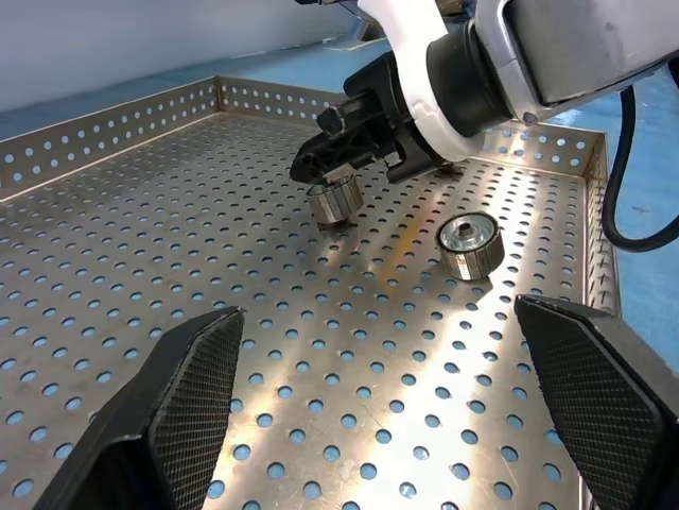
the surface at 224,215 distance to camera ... 32.0 cm
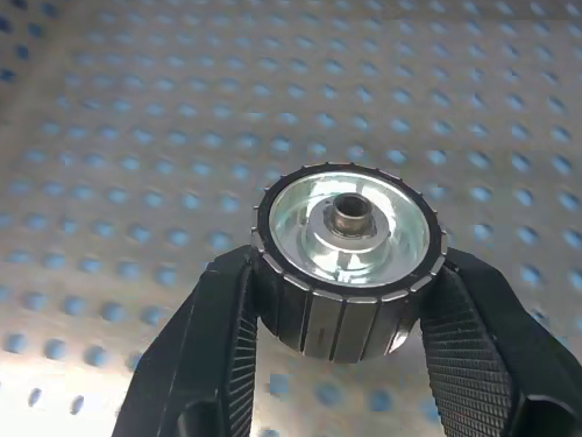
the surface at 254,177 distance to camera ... 19.1 cm
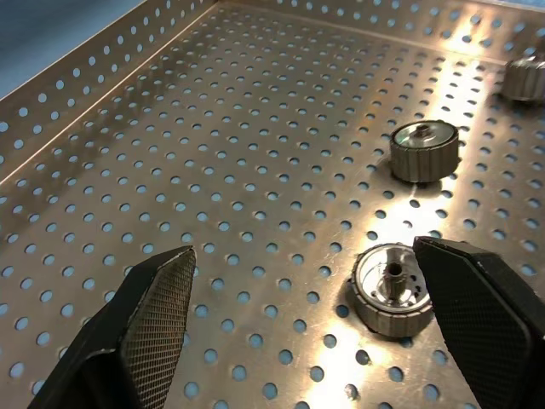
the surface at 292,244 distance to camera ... 22.5 cm
